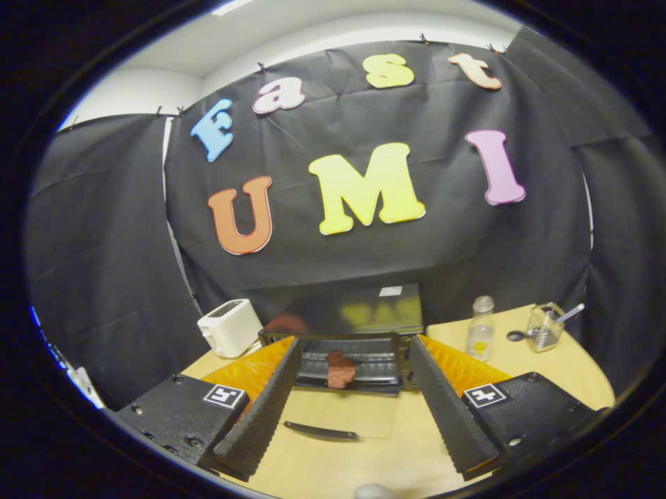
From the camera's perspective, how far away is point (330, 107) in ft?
2.266

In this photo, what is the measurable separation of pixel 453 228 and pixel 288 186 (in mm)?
599

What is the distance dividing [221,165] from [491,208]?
1069 millimetres

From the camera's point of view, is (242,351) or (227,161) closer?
(242,351)

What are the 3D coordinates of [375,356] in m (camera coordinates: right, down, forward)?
(0.100, 0.296, 0.475)

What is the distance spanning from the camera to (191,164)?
842 mm

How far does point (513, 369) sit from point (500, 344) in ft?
0.351

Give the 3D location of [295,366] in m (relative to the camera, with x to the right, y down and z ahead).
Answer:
(-0.026, 0.085, 0.124)

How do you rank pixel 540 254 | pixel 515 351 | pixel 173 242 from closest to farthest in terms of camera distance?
pixel 515 351
pixel 540 254
pixel 173 242

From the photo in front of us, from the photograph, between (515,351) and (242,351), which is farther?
(242,351)

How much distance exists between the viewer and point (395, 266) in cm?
71.4

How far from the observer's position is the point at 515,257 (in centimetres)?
58.7

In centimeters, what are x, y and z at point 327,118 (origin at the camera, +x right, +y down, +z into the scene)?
(-3.4, -56.5, 70.5)

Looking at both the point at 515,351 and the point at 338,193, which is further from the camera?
the point at 338,193

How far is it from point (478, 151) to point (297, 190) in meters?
0.673

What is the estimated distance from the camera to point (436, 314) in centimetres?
69.3

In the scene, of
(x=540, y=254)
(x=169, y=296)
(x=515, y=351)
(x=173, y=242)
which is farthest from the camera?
(x=173, y=242)

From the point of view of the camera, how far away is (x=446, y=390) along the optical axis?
0.068m

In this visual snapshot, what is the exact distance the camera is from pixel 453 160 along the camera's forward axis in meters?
0.616

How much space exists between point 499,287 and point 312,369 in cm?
68.7

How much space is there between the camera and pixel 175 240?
968 millimetres

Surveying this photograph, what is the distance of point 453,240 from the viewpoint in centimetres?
64.7

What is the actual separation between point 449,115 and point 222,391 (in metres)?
0.933
